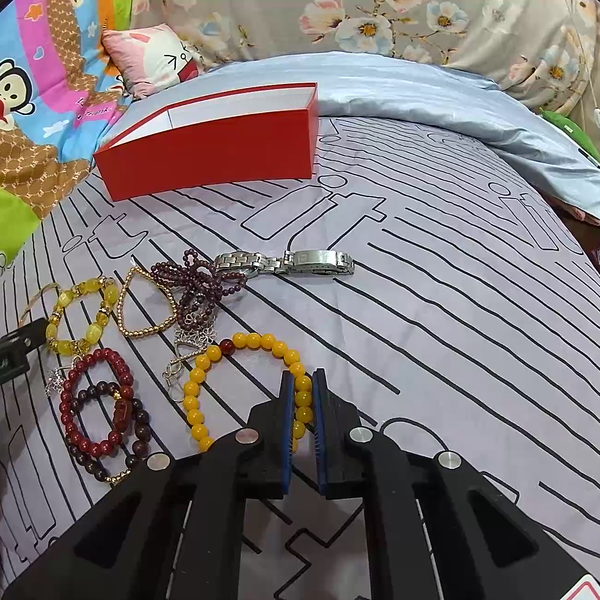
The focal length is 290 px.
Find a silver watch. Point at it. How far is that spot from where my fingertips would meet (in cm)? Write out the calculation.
Where the fingertips would meet: pixel (306, 389), depth ≈ 12.9 cm
Silver watch: pixel (303, 261), depth ≈ 16.1 cm
Forward = object depth − fingertip depth = 16.1 − 12.9 = 3.2 cm
Right of the fingertips ≈ -0.1 cm
Down from the fingertips ≈ -6.4 cm
Total distance = √(forward² + right² + down²) = √(3.2² + (-0.1)² + (-6.4)²) = 7.2 cm
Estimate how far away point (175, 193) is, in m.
0.242
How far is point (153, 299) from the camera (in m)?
0.164
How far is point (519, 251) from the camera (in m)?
0.169
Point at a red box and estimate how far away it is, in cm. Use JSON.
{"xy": [252, 134], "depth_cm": 20.1}
